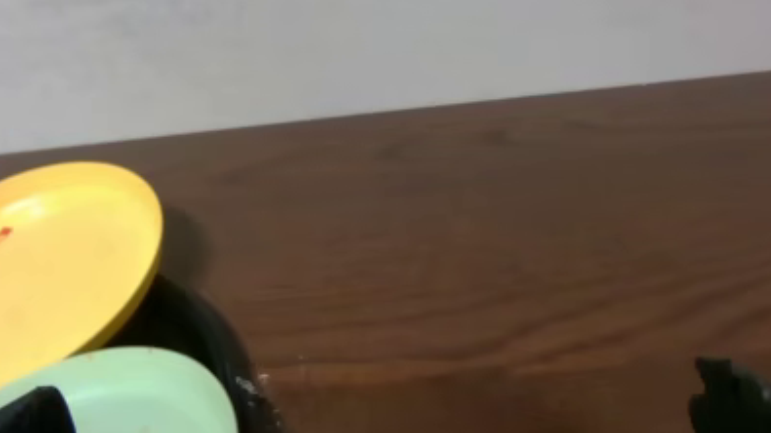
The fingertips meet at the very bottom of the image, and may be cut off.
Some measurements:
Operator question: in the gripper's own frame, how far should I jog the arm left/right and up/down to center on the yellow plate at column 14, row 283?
Left by 22.2 centimetres, down by 14.2 centimetres.

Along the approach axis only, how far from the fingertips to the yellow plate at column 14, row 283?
26.2 centimetres.

